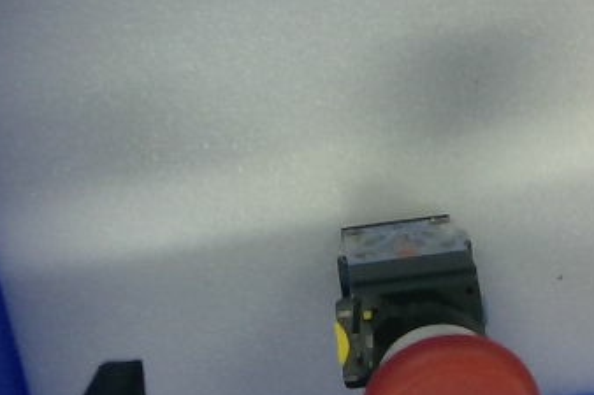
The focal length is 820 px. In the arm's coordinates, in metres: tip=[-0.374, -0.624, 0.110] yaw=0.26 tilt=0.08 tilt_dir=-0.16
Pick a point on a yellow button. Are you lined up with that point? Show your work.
Yellow button: at (341, 334)
Going straight down, the gripper lands at: (361, 286)
Error right in the image ~ -0.005 m
Error up in the image ~ -0.011 m
Image right, in the arm's axes = (cos(yaw), sin(yaw)) = (cos(0.26), sin(0.26)) = (0.966, 0.257)
Image up, in the arm's axes = (-sin(yaw), cos(yaw)) = (-0.257, 0.966)
Move = error right * image right + error up * image up = -0.005 * (0.966, 0.257) + (-0.011) * (-0.257, 0.966) = (-0.002, -0.012) m
Target = tip + move = (-0.374, -0.624) + (-0.002, -0.012) = (-0.376, -0.636) m
Length of the move = sqrt((-0.002)**2 + (-0.012)**2) = 0.012 m
Lined up (within 0.02 m)? 0.012 < 0.02, so yes
